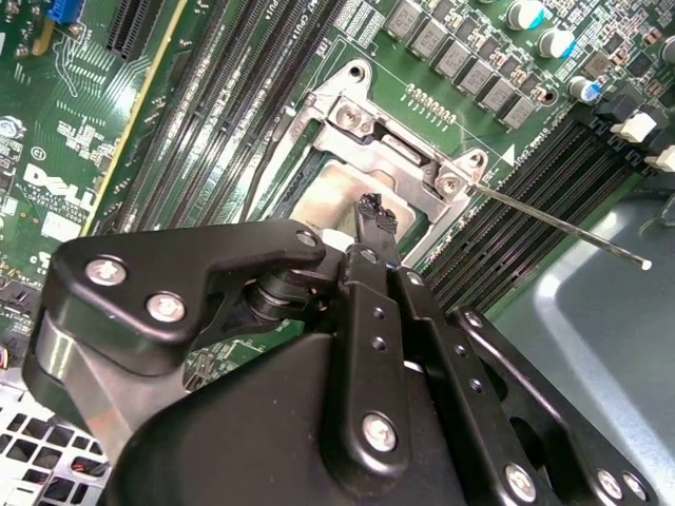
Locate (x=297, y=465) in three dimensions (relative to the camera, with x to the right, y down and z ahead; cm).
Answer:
(-0.6, 3.1, 6.0)

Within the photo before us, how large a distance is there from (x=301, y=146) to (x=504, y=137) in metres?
0.076

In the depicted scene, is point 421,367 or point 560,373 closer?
point 421,367

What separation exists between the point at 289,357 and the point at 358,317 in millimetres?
17

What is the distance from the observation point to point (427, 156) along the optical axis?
0.151m

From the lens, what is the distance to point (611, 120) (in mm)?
139

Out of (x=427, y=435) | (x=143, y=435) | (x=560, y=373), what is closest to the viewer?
(x=143, y=435)

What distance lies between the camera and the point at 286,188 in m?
0.161

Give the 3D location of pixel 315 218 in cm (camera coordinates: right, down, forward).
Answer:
(-0.8, -1.2, 16.2)

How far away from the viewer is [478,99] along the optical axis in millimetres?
147

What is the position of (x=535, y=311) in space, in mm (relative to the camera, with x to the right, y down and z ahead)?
(89, 27, 185)

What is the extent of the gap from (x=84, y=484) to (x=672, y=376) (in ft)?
0.918

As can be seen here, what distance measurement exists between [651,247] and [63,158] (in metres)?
0.224

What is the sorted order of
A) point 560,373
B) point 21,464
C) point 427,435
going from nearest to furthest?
point 427,435 < point 560,373 < point 21,464

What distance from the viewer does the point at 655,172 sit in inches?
5.84

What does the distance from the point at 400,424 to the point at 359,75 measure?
11.7 centimetres

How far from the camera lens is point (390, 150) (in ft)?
0.495

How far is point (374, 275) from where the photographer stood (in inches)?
4.50

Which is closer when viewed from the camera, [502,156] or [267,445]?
[267,445]

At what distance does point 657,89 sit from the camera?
147mm

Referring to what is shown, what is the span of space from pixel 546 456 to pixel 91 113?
0.172m

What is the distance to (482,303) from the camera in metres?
0.193

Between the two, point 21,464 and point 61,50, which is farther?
point 21,464
